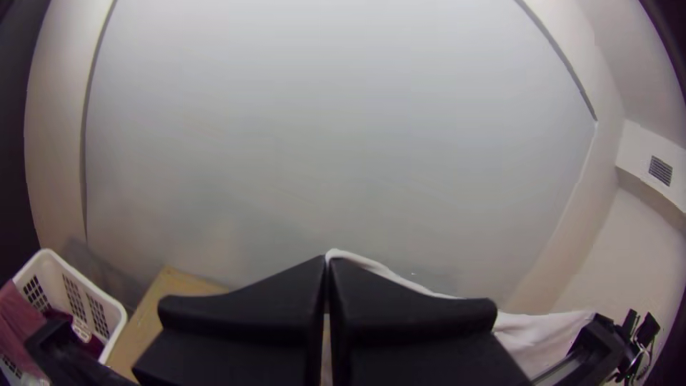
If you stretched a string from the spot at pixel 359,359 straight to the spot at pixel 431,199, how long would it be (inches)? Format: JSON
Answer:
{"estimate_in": 25.9}
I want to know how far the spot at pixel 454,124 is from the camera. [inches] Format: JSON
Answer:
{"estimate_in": 21.4}
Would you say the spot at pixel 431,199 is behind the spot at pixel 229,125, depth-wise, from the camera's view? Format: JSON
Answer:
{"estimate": true}
